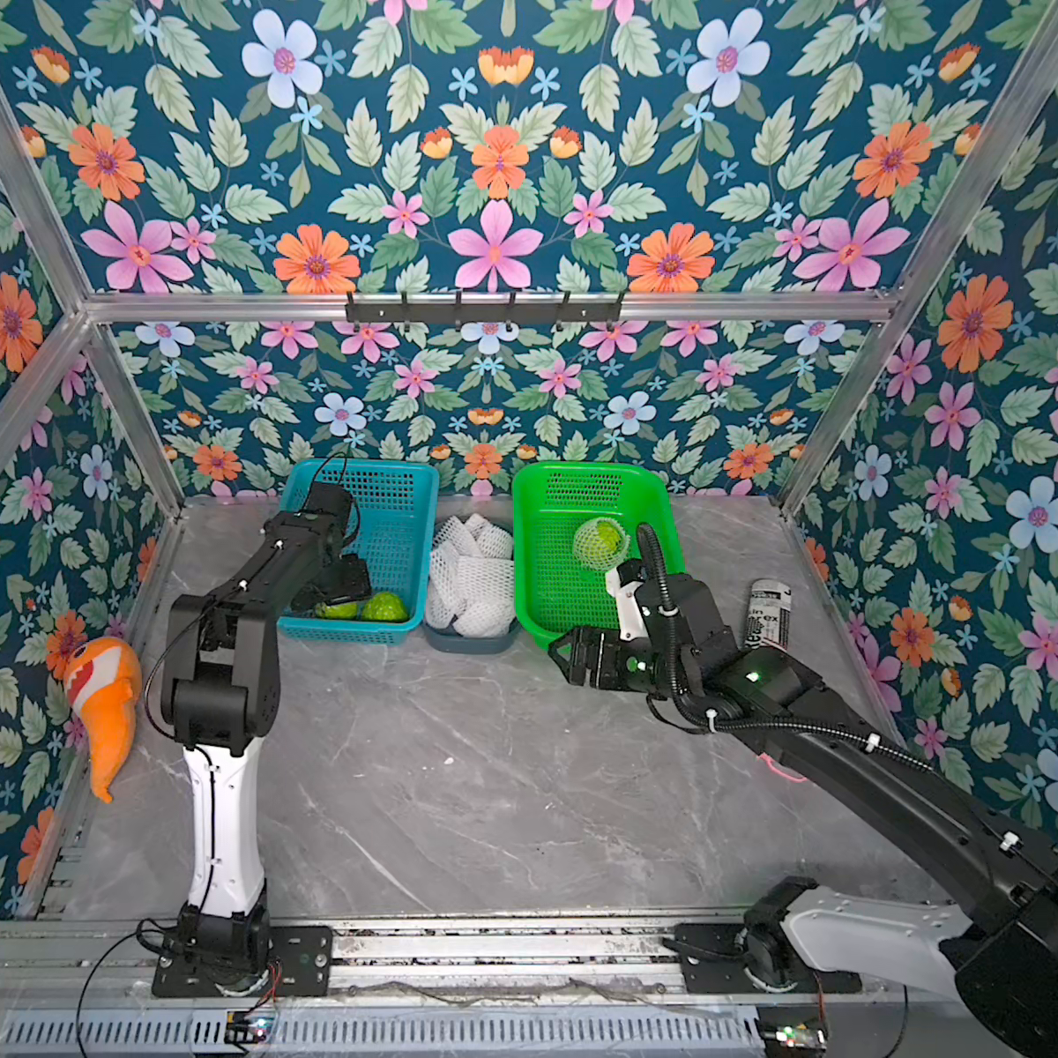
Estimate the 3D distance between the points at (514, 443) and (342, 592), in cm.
43.5
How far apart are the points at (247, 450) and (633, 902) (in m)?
0.940
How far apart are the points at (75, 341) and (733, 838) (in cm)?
113.5
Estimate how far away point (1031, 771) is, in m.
0.771
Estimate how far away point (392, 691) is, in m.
0.976
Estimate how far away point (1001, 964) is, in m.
0.414
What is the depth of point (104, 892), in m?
0.806
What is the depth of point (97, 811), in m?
0.877
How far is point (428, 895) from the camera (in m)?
0.804
